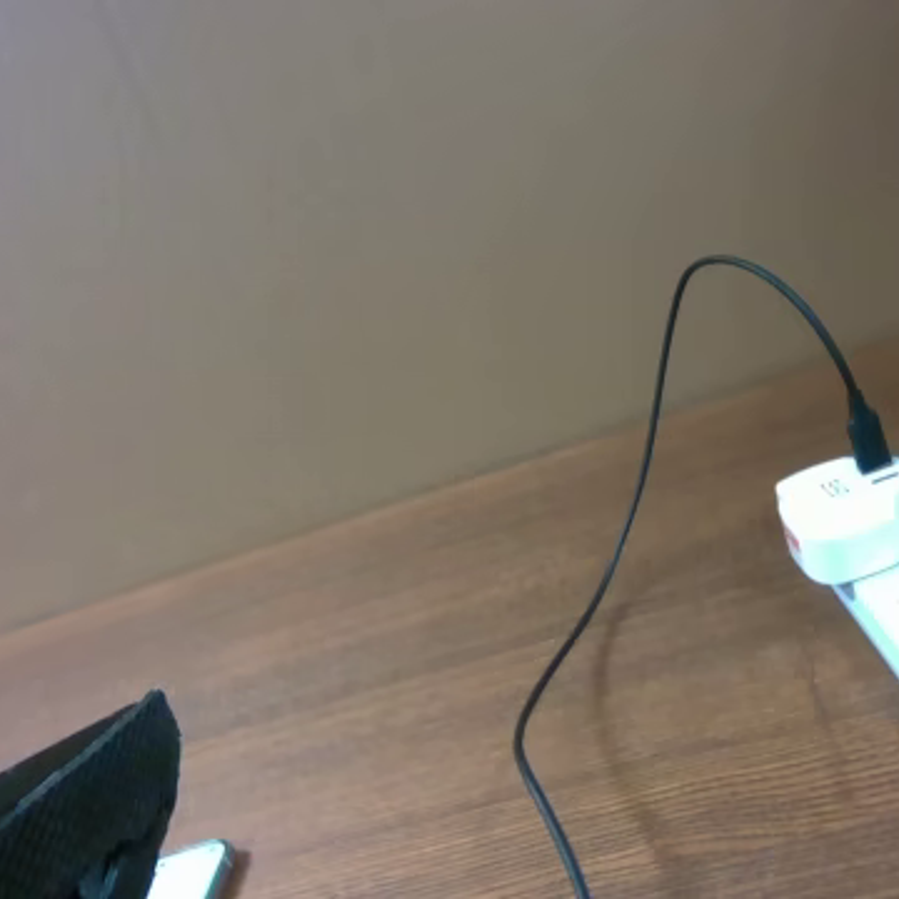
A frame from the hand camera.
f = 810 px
Query: From the wrist cam's point of view, where is the phone seen at x=206, y=852 relative to the gripper's aim, horizontally and vertically?
Result: left: 6.4 in / down: 9.6 in
Query: What's the range from the camera to the phone seen at x=206, y=852?
Result: approx. 14.2 in
